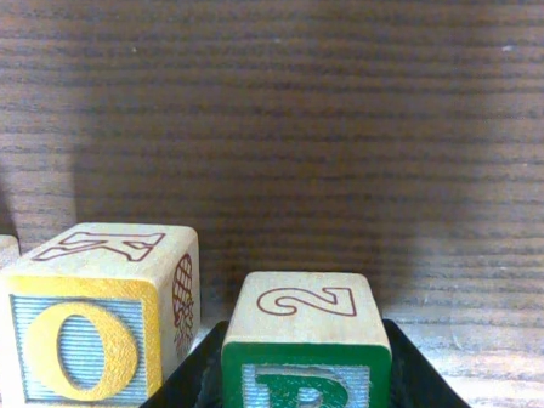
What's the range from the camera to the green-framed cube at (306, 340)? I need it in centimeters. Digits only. 7.0
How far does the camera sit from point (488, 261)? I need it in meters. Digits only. 0.094
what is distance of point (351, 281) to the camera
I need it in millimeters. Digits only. 92
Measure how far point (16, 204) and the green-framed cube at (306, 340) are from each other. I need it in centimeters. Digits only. 7.6
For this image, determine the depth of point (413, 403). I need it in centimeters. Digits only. 6.5
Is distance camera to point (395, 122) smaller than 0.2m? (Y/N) Y
